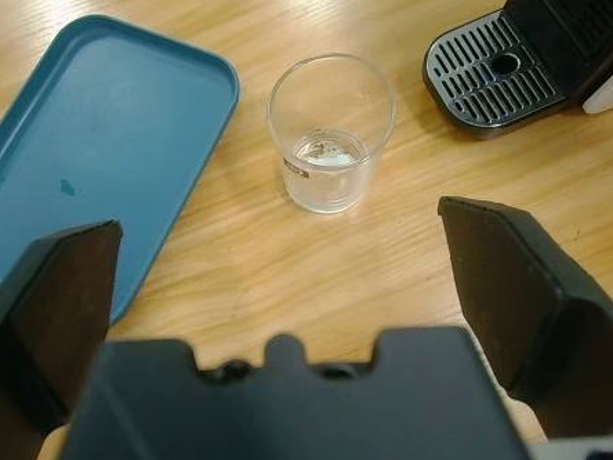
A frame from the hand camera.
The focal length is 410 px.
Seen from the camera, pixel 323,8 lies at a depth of 35 centimeters.
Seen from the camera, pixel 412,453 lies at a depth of 4 centimeters.
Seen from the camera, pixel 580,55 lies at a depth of 27 centimeters.
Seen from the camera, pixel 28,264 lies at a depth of 8 centimeters.
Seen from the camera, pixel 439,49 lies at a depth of 31 centimeters.
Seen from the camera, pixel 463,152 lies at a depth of 31 centimeters.
